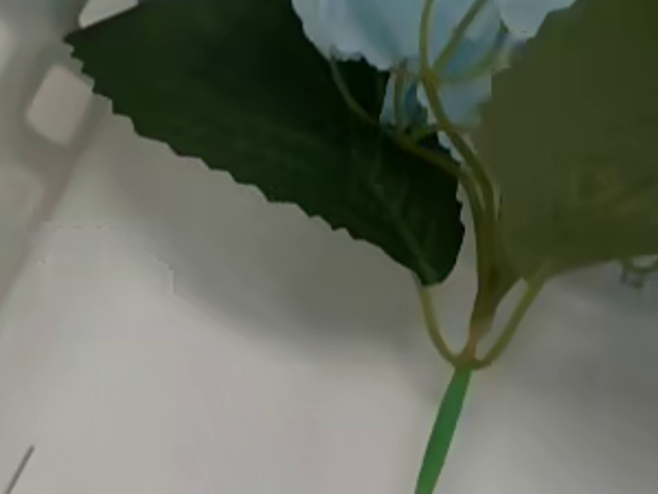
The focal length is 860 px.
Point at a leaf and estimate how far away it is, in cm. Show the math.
Location: (242, 84)
Opposite edges: (126, 13), (451, 182)
Apparent size = √((451 − 126)² + (182 − 13)²) = 366 px
True size ≈ 8.1 cm
Depth = focal length × true size ÷ apparent size = 860 × 8.1 ÷ 366 = 19.0 cm
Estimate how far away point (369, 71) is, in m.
0.190
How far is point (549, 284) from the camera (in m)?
0.208
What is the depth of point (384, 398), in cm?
21.1
